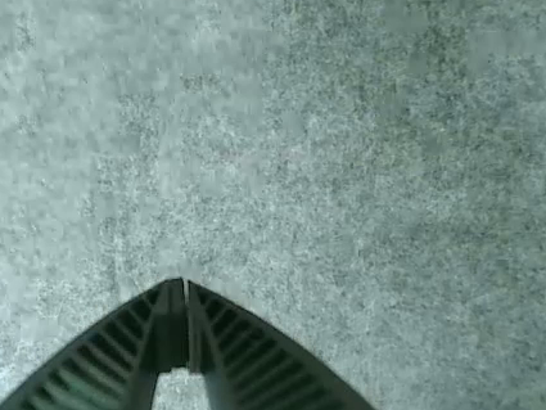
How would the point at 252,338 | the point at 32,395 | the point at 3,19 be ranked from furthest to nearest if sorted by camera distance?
the point at 3,19 → the point at 252,338 → the point at 32,395

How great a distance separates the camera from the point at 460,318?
0.859ft

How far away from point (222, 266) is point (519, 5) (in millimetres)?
163

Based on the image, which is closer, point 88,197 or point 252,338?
point 252,338

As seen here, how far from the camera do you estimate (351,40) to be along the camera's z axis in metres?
0.25

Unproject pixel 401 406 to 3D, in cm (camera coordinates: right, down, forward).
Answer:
(5.7, 9.0, 26.6)

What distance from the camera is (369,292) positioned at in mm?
260

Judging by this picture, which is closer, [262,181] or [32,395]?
[32,395]

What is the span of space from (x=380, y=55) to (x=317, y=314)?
0.375ft

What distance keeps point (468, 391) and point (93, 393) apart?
0.21 metres

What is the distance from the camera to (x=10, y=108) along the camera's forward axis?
0.25 metres

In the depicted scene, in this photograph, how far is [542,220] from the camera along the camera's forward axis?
257 mm

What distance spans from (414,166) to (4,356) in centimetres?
20.4

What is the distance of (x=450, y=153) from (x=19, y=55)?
0.19m

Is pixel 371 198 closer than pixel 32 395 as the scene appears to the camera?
No

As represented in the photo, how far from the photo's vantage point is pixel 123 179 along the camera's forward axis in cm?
25.1

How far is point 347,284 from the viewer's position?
25.9cm

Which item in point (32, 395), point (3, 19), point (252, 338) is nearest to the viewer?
point (32, 395)

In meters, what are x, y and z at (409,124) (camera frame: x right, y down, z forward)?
(0.057, -0.034, 0.250)

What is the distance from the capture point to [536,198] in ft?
0.84

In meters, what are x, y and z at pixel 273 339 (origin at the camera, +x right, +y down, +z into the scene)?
(0.000, 0.025, 0.108)

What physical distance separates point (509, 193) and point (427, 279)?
50 mm

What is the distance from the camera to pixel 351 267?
10.17 inches
